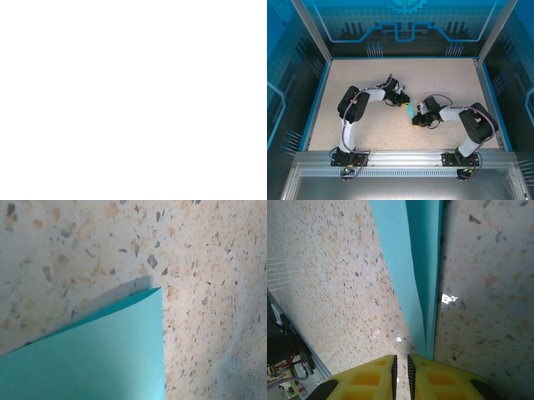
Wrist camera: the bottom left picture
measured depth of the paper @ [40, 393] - 0.072 meters
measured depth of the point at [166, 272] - 0.100 meters
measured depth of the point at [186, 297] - 0.113 meters
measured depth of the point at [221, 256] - 0.125 meters
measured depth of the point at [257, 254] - 0.154 meters
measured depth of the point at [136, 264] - 0.088 meters
